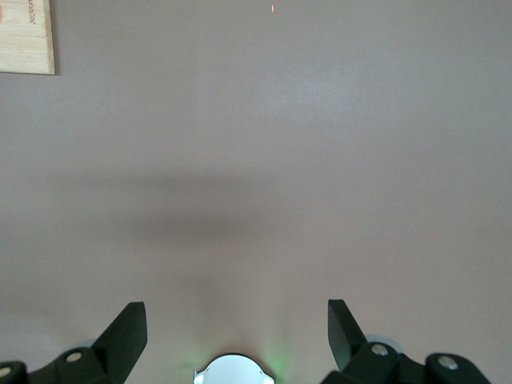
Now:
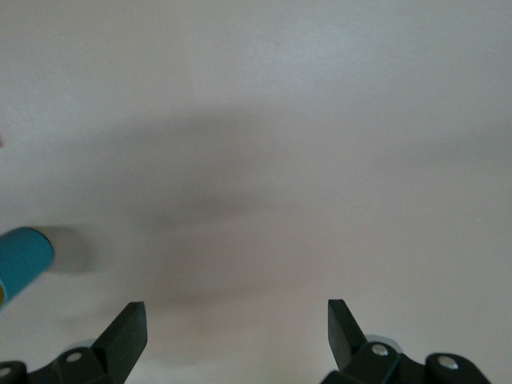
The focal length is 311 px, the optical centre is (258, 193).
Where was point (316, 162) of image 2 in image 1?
[271, 128]
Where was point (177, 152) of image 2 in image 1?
[180, 102]
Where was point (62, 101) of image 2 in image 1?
[112, 51]
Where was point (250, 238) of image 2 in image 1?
[216, 175]
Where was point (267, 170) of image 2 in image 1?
[237, 127]
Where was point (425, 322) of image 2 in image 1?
[333, 271]
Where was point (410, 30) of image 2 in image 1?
[342, 55]
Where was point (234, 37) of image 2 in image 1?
[233, 35]
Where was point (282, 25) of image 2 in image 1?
[264, 34]
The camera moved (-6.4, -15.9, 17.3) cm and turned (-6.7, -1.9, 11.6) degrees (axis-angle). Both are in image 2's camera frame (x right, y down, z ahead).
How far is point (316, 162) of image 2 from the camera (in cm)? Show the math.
In image 1: (271, 128)
Lens distortion: small
Corrected for the turn = (271, 128) rotated by (6.7, 1.9, -11.6) degrees = (264, 87)
Shift in y = 87 - 162 = -75 px
Pixels from centre = 87 - 193 = -106 px
Depth = (focal length · move down - pixels from centre · move ahead) / shift = (311 · (-15.9) - (-106) · 17.3) / (-75) = (-4944.9 - (-1833.8)) / (-75) = -3111.1 / (-75) = 41.5 cm
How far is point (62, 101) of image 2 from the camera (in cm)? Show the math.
In image 1: (112, 51)
Lens distortion: small
Corrected for the turn = (112, 51) rotated by (6.7, 1.9, -11.6) degrees = (86, 41)
Shift in y = 41 - 101 = -60 px
Pixels from centre = 41 - 193 = -152 px
Depth = (focal length · move down - pixels from centre · move ahead) / shift = (311 · (-15.9) - (-152) · 17.3) / (-60) = (-4944.9 - (-2629.6)) / (-60) = -2315.3 / (-60) = 38.6 cm
